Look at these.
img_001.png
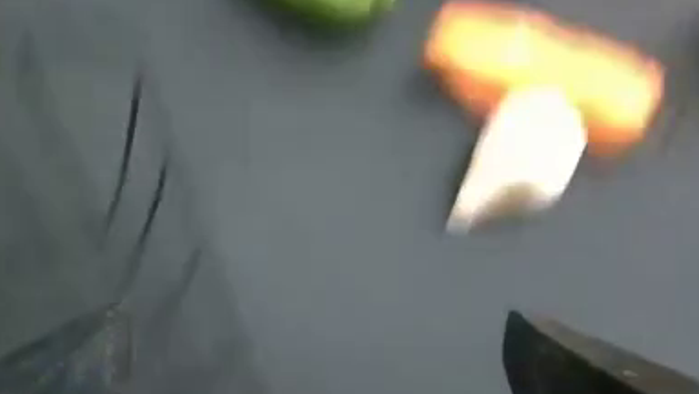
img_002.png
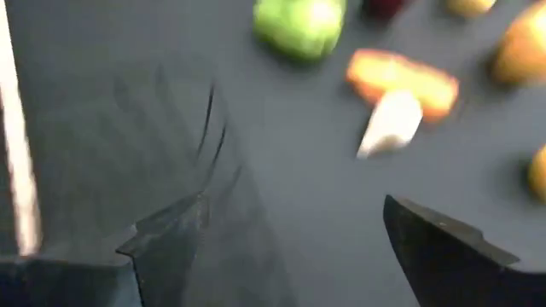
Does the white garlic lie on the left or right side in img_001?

right

